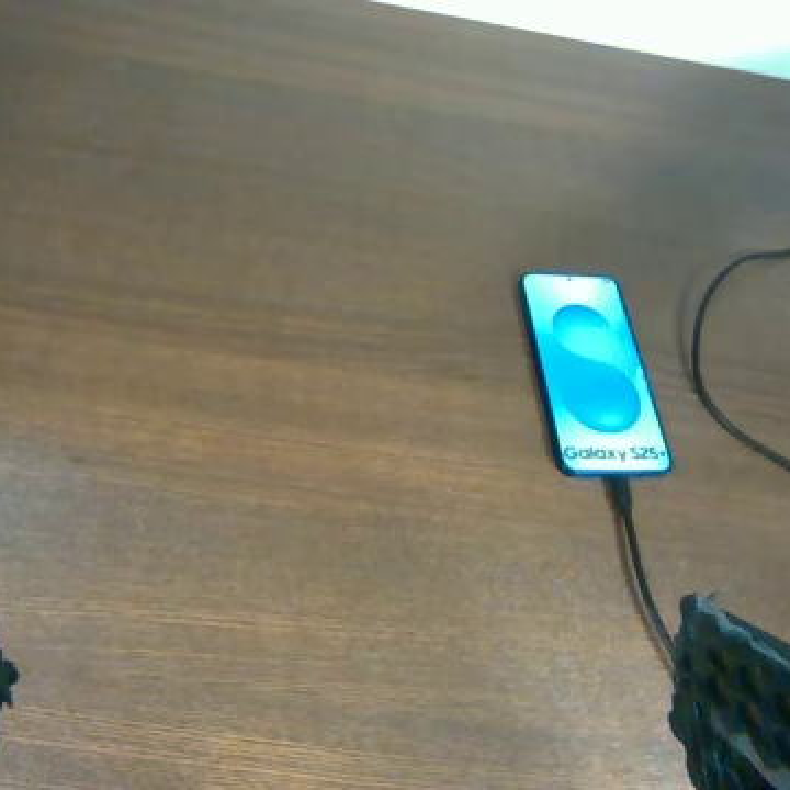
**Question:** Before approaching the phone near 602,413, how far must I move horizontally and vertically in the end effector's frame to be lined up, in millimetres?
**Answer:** Move 168 mm to the right and 142 mm down.

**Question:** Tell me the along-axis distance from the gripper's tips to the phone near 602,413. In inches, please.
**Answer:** That'd be 13.4 in.

